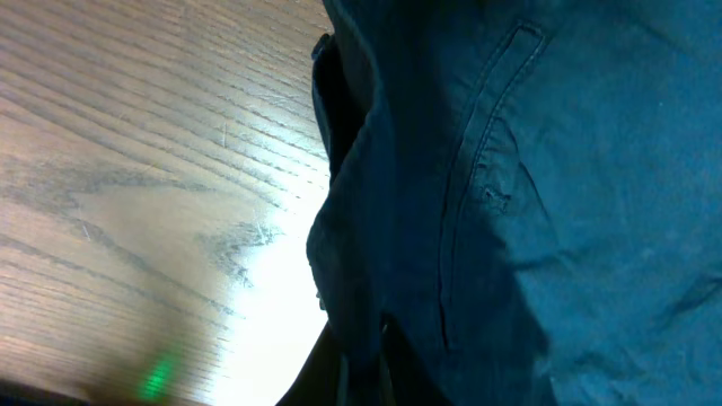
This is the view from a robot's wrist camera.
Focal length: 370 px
Which is farther away in this picture, the surface at column 54, row 292 or the surface at column 131, row 161? Answer: That would be the surface at column 54, row 292.
Which is further off, the surface at column 147, row 387 or the surface at column 292, row 33? Answer: The surface at column 147, row 387 is deeper.
What distance is the surface at column 260, row 125 from the camera at? Answer: The surface at column 260, row 125 sits about 17.1 cm away.
Estimate the real-world distance between the surface at column 147, row 387 and the surface at column 260, row 125. Answer: Straight line: 20.4 cm.
Quick one: depth of the surface at column 644, row 338? Answer: I'd say 21.6 cm.
